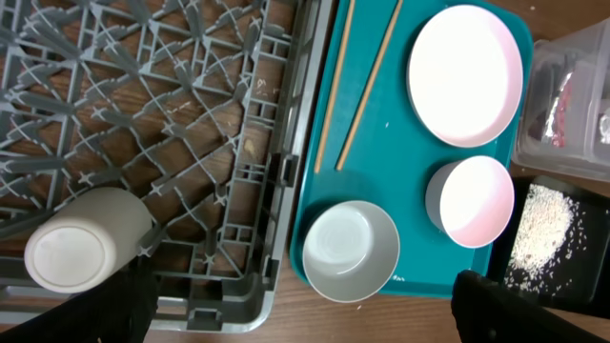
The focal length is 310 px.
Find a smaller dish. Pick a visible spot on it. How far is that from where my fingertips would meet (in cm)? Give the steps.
Where the fingertips would meet: at (302, 281), depth ≈ 9.5 cm
Smaller dish: at (353, 241), depth ≈ 40.1 cm
Forward = object depth - fingertip depth = 40.1 - 9.5 = 30.6 cm
Right of the fingertips ≈ 6.2 cm
Down from the fingertips ≈ 5.6 cm
Distance = sqrt(forward^2 + right^2 + down^2) = sqrt(30.6^2 + 6.2^2 + 5.6^2) = 31.7 cm
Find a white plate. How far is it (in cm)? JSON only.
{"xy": [464, 74], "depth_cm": 42.6}
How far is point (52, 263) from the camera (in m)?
0.21
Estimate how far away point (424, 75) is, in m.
0.41
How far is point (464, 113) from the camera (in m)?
0.43
